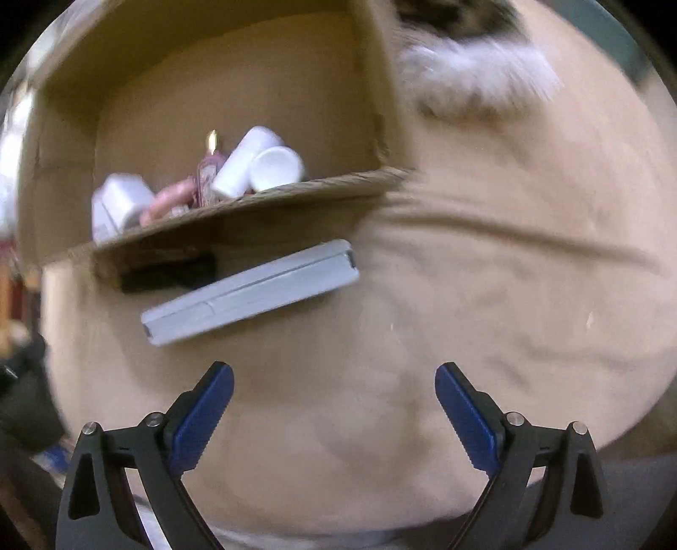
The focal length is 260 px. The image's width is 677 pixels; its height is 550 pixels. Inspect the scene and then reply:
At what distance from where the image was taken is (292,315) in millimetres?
147

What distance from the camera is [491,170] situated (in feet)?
0.473

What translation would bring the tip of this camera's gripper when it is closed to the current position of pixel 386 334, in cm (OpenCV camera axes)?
(2.6, -1.4, 1.1)

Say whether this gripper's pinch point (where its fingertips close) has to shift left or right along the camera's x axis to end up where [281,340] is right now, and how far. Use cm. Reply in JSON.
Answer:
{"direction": "left", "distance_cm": 3.3}

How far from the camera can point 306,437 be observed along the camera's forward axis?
0.137 meters

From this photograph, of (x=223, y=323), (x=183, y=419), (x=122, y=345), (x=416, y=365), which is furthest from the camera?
(x=122, y=345)

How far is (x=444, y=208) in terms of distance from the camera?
14.4cm

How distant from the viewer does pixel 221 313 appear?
0.111m

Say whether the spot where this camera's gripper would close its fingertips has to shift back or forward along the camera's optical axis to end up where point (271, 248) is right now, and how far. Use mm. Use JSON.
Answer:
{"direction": "forward", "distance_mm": 23}

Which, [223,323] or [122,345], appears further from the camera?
[122,345]

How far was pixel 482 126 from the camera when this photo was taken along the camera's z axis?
14.9 cm

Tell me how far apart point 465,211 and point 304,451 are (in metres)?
0.176

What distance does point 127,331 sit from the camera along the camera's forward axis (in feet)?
0.520

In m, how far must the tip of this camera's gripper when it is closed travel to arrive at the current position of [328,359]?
0.014

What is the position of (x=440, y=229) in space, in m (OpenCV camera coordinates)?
(0.062, -0.038, 0.144)

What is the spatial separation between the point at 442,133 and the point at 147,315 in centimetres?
22.1

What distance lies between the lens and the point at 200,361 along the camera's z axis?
14.9 cm

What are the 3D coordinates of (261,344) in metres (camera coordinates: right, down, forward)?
(-0.044, 0.030, 0.147)

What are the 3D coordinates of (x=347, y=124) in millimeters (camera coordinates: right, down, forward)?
(7, -111, 145)

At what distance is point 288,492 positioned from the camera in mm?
133

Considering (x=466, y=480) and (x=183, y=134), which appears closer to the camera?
(x=466, y=480)

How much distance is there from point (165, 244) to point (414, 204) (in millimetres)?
173

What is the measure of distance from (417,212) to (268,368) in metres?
0.128

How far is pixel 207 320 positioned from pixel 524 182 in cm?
21.9

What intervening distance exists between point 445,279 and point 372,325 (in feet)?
0.163

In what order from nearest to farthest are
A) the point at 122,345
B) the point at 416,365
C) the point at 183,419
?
the point at 183,419
the point at 416,365
the point at 122,345
